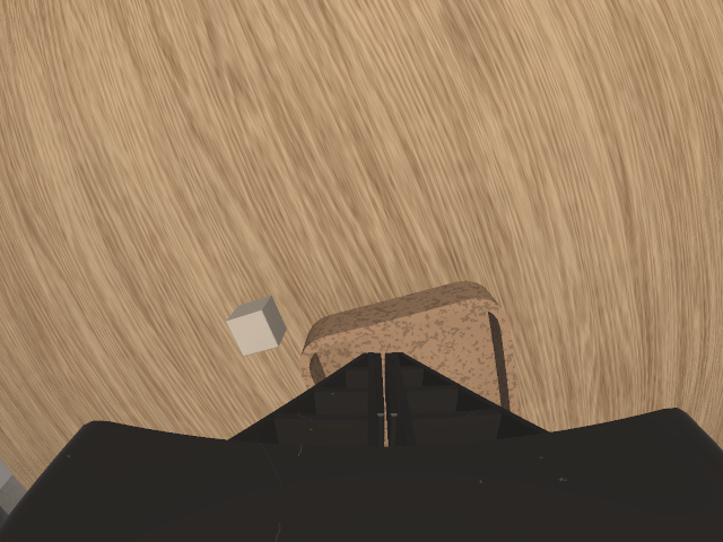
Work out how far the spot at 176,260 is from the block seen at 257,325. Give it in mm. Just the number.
82
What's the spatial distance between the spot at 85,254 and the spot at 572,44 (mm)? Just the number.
406
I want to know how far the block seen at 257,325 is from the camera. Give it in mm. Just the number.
239
